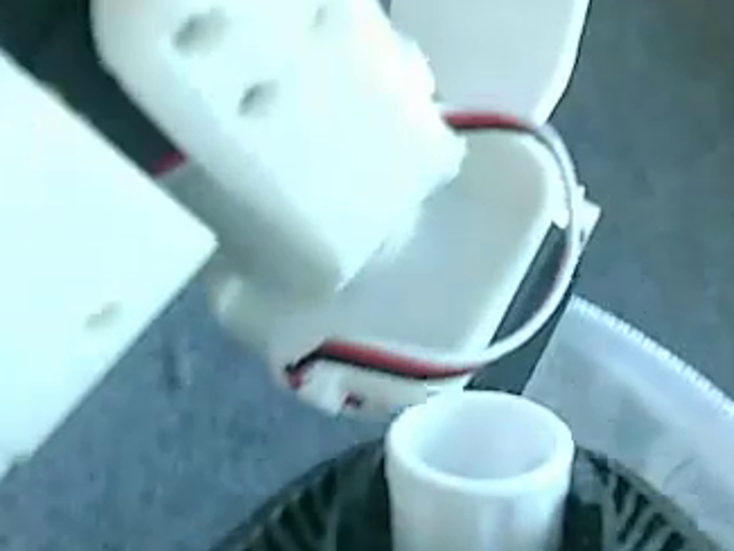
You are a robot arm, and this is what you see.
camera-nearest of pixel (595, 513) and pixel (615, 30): pixel (595, 513)
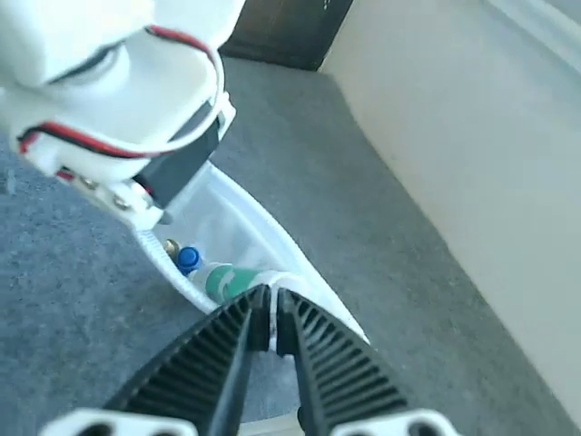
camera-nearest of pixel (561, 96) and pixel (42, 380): pixel (42, 380)
